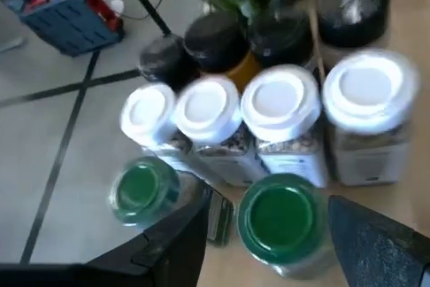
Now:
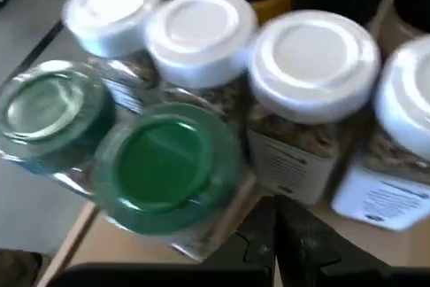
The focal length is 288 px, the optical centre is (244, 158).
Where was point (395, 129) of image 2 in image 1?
[341, 124]
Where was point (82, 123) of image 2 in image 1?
[163, 190]
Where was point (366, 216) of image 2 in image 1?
[367, 180]
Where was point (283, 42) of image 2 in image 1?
[257, 99]
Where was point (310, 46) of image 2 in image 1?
[274, 94]
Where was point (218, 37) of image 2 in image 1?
[219, 109]
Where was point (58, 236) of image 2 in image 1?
out of view
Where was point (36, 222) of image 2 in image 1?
out of view
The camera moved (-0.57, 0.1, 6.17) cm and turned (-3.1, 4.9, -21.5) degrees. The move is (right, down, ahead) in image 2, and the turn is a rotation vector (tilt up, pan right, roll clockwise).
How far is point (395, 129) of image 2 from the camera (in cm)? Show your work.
Match in image 1: (341, 124)
Lens distortion: small
Without the rotation = (341, 124) rotated by (3.1, -4.9, 21.5) degrees = (324, 142)
Shift in x = 324 - 395 = -71 px
Pixels from centre = 324 - 244 = 80 px
Depth = (focal length * move right - pixels from centre * move ahead) / shift = (288 * (-0.57) - 80 * 6.17) / (-71) = (-164.16 - 493.6) / (-71) = -657.76 / (-71) = 9.3 cm
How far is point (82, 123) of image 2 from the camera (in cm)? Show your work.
Match in image 1: (163, 190)
Lens distortion: small
Without the rotation = (163, 190) rotated by (3.1, -4.9, 21.5) degrees = (133, 138)
Shift in x = 133 - 82 = 51 px
Pixels from centre = 133 - 244 = -111 px
Depth = (focal length * move right - pixels from centre * move ahead) / shift = (288 * (-0.57) - (-111) * 6.17) / 51 = (-164.16 - (-684.87)) / 51 = 520.71 / 51 = 10.2 cm
